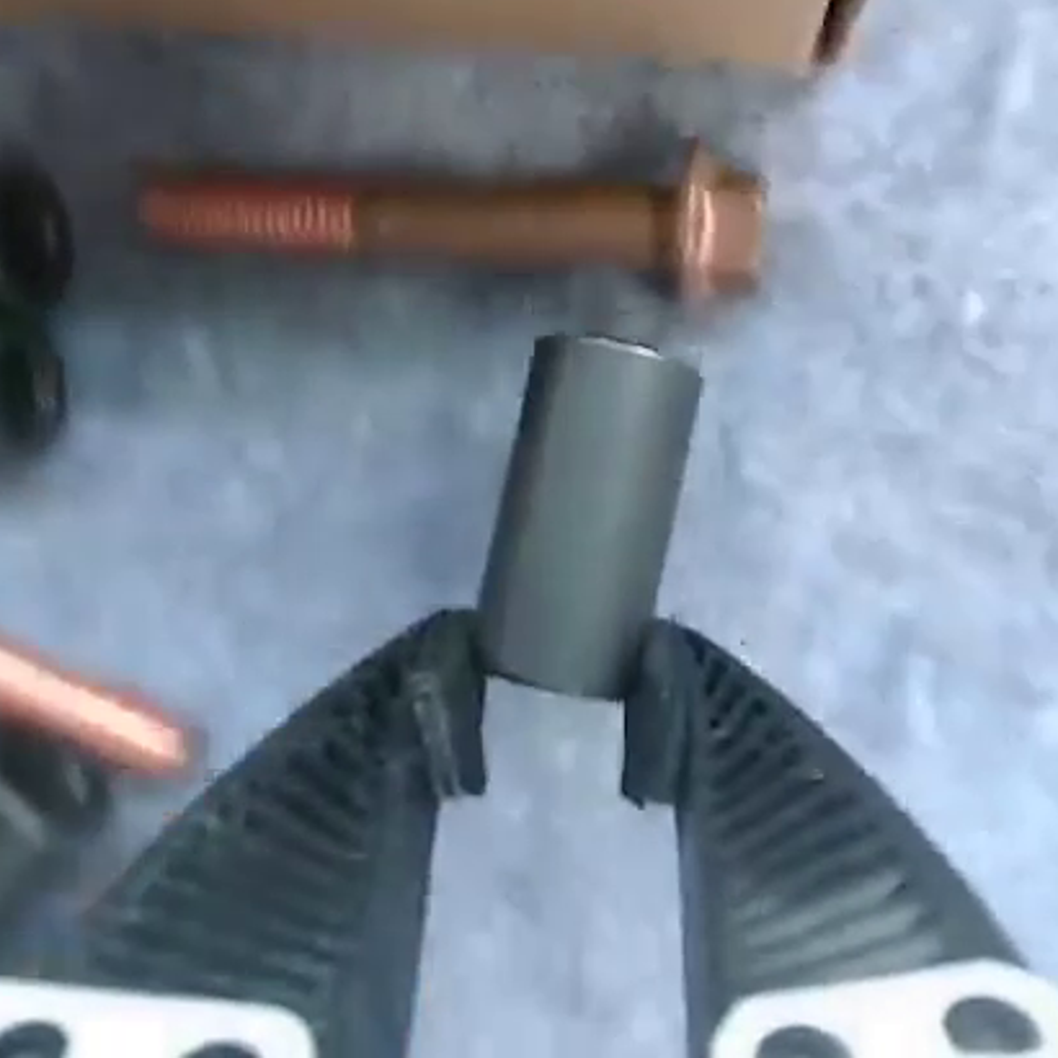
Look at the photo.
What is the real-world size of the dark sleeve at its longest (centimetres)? about 4 cm
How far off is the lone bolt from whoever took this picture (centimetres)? about 14 cm
